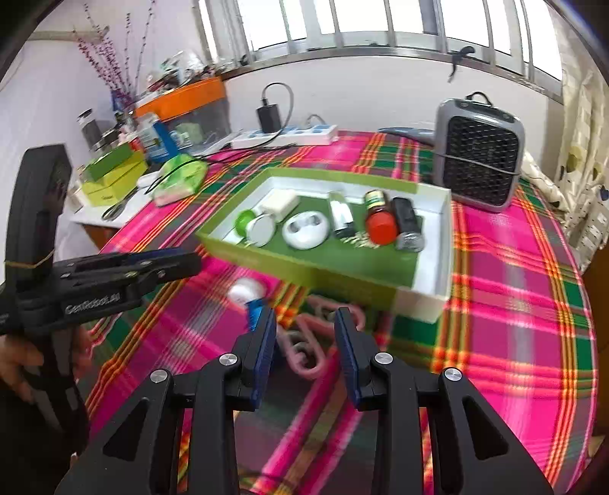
The camera sees pixel [268, 128] at a depth of 48 cm.
In this image, the depth of pixel [483, 130] is roughly 17 cm.
Pixel [191, 227] appears at a camera distance of 31 cm.
In this image, the depth of pixel [313, 87] is roughly 53 cm.
Pixel [191, 227] and pixel [460, 299] are 34 cm apart.
The camera is separated from pixel [460, 299] by 16 cm.
The distance between the lens and pixel [431, 166] is 33 cm.
